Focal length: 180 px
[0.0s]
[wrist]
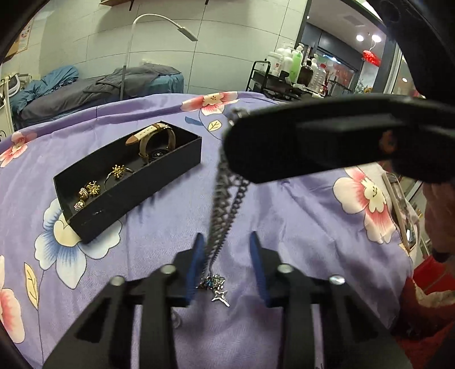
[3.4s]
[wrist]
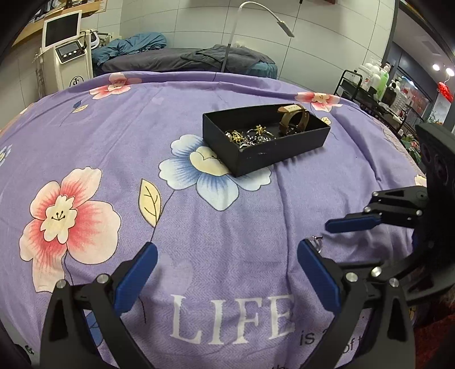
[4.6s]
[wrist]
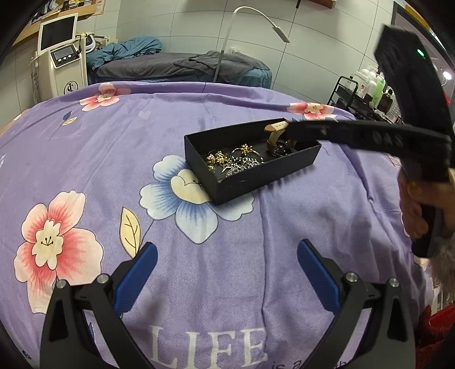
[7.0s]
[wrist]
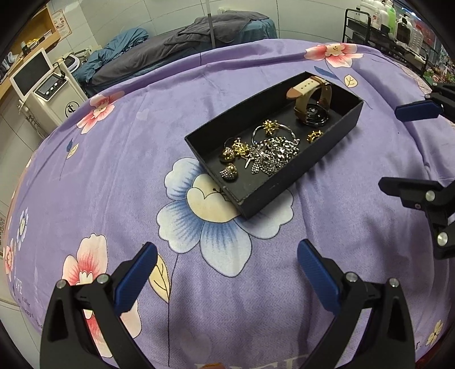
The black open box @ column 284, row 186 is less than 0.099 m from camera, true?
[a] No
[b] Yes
a

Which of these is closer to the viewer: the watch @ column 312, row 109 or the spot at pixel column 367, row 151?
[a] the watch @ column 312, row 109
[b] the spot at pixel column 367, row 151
b

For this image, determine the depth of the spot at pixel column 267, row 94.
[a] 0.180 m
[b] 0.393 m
a

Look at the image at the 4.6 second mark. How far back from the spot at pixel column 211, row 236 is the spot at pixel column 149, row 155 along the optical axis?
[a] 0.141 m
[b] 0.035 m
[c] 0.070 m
c

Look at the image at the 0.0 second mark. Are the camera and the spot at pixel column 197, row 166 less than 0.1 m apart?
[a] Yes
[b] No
b

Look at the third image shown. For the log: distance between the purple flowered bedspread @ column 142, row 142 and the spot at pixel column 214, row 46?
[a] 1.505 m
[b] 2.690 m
a

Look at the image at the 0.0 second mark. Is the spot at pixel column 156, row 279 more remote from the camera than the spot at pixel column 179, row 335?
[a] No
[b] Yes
a

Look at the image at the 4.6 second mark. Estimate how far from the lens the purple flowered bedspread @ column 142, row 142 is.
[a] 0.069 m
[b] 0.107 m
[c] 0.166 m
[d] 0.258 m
d

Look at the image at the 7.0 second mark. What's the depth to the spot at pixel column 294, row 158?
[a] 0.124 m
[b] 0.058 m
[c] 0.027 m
a

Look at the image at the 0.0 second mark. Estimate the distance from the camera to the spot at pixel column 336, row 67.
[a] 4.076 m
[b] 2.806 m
b

